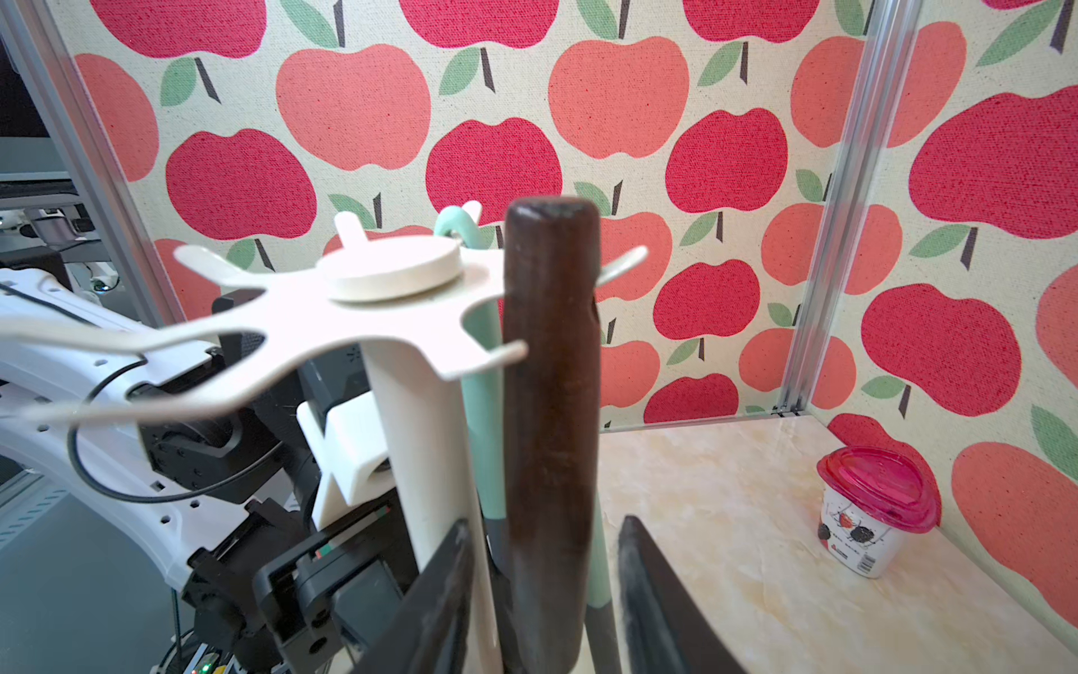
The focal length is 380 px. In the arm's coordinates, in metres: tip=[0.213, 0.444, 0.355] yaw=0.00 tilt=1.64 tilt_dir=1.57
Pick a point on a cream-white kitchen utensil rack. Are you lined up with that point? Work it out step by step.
Cream-white kitchen utensil rack: pixel (386, 273)
Going straight down, the gripper lands at: (543, 539)
Error right in the picture: about -0.027 m
Error up in the picture: about -0.005 m (measured parallel to the ground, though from here the point appears above the landing spot)
Picture right, in the arm's axes = (cos(yaw), sin(yaw)) = (cos(0.00), sin(0.00)) = (1.000, 0.000)
Picture up, in the arm's axes = (-sin(yaw), cos(yaw)) = (0.000, 1.000)
Move = error right * picture right + error up * picture up = -0.027 * (1.000, 0.000) + (-0.005) * (0.000, 1.000) = (-0.027, -0.005) m
New position = tip + move = (0.213, 0.444) + (-0.027, -0.005) = (0.186, 0.439) m
Length of the move = sqrt((-0.027)^2 + (-0.005)^2) = 0.027 m
Lined up (within 0.02 m)? 0.027 >= 0.02, so no
